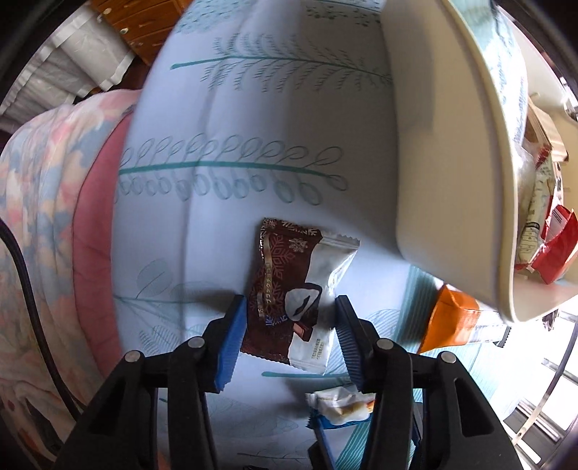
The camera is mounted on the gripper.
1. How far is the surface at [259, 144] from where the picture was taken in cm?
10.6
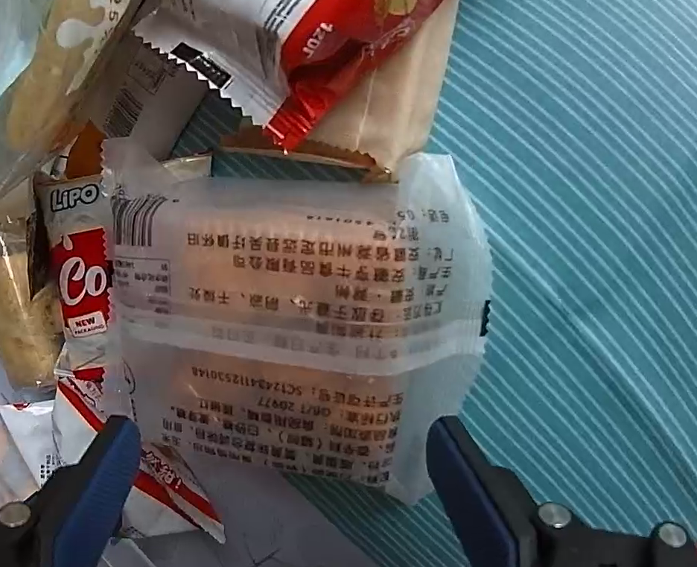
2. How far is the surface at [579, 435] from where the picture was taken in cm?
11.8
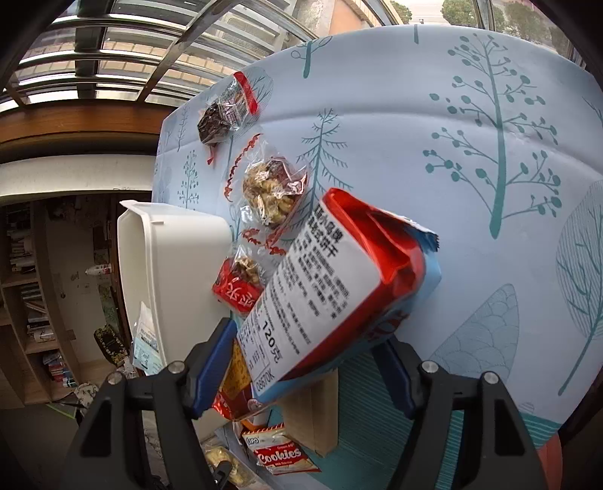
3. How far is the surface at [165, 256] from where the picture was taken in cm?
14.9
